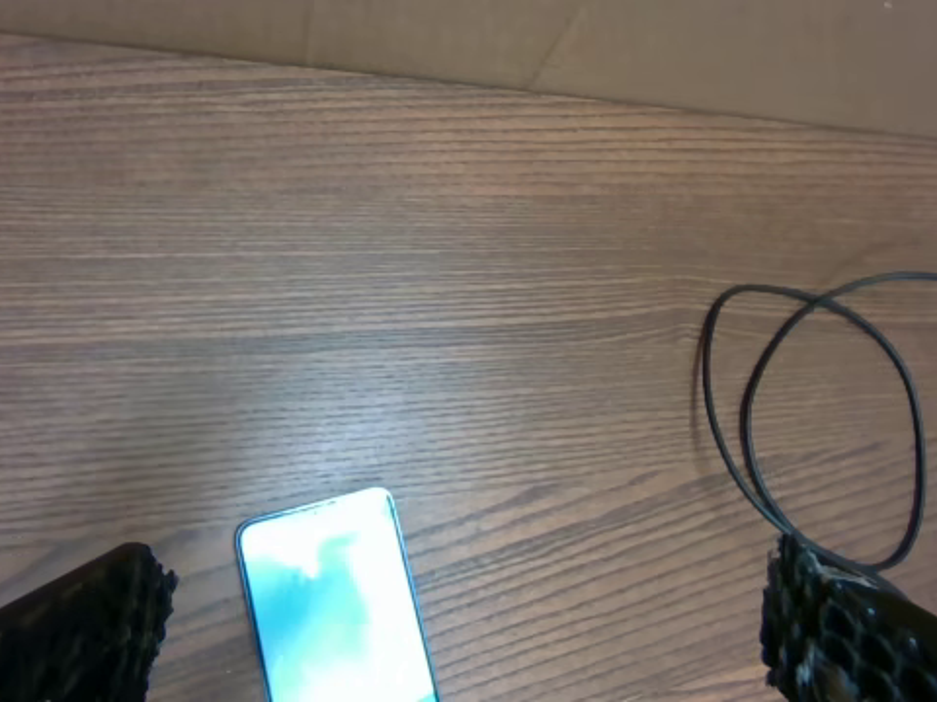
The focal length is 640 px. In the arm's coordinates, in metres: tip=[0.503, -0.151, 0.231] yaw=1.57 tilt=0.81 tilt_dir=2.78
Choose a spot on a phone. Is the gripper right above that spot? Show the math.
Phone: at (325, 568)
Where the gripper would land: (302, 548)
Gap right in the image ≈ 0.012 m
Gap up in the image ≈ -0.009 m
Image right, in the arm's axes = (cos(yaw), sin(yaw)) = (cos(1.57), sin(1.57)) = (0.001, 1.000)
Image up, in the arm's axes = (-sin(yaw), cos(yaw)) = (-1.000, 0.001)
Move = gap right × image right + gap up × image up = 0.012 × (0.001, 1.000) + (-0.009) × (-1.000, 0.001) = (0.009, 0.012) m
New position = tip + move = (0.503, -0.151) + (0.009, 0.012) = (0.512, -0.139) m
Length of the move = √(0.009² + 0.012²) = 0.015 m
Lined up (within 0.02 m)? 0.015 < 0.02, so yes
